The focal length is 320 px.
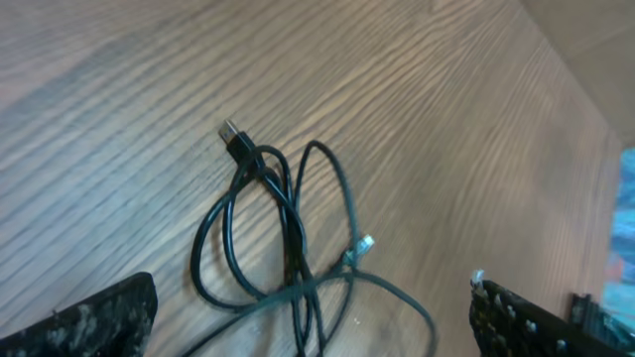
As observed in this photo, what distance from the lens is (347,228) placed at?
0.855 feet

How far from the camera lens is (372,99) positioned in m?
0.315

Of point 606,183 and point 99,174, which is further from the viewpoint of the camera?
point 606,183

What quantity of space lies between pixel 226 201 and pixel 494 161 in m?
0.323

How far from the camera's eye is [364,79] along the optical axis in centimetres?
31.8

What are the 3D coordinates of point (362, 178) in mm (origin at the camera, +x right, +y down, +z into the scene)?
(38, 0, 282)

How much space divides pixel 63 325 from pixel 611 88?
2.551ft

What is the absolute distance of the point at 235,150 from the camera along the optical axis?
230 mm

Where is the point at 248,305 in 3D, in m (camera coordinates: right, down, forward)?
(-0.045, 0.082, 0.208)

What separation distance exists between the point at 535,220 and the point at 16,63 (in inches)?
19.69

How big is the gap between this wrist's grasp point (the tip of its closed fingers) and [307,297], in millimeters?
141

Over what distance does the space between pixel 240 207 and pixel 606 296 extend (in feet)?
1.632

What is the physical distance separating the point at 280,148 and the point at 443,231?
17.8 centimetres

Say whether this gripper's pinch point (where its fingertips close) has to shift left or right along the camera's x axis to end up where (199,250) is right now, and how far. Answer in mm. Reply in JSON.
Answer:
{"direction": "left", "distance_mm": 73}

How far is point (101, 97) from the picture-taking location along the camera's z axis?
0.661 feet

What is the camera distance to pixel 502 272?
13.21 inches

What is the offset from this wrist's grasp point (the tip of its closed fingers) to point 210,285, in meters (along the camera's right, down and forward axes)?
(-0.067, 0.033, 0.106)

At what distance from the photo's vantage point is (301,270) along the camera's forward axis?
0.228m

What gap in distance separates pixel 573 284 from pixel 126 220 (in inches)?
19.14

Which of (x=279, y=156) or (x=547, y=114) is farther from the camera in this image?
(x=547, y=114)

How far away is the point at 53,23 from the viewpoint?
0.658 feet

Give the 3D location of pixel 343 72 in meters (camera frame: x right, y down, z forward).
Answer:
(0.024, -0.101, 0.307)

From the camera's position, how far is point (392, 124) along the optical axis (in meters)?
0.319

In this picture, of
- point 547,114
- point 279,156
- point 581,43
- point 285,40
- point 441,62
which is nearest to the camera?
point 279,156

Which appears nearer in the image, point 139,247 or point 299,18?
point 139,247

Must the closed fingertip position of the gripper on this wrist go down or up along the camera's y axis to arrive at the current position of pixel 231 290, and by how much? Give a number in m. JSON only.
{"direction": "down", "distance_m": 0.038}

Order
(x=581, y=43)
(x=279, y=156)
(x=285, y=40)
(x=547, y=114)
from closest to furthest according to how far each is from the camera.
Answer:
(x=279, y=156) < (x=285, y=40) < (x=547, y=114) < (x=581, y=43)
